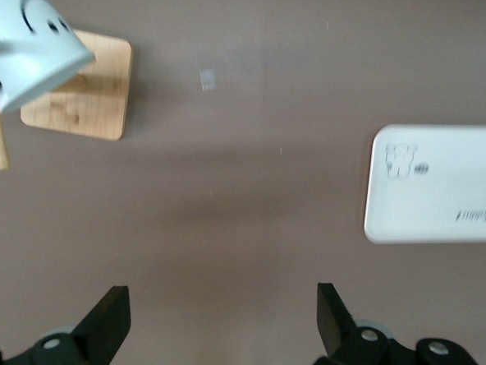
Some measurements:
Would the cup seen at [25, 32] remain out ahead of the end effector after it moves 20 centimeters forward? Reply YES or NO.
NO
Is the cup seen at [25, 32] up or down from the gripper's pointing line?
It's up.
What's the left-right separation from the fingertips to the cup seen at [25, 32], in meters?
Around 0.168 meters left.
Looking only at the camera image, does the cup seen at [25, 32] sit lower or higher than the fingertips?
In the camera image, the cup seen at [25, 32] appears higher than the fingertips.
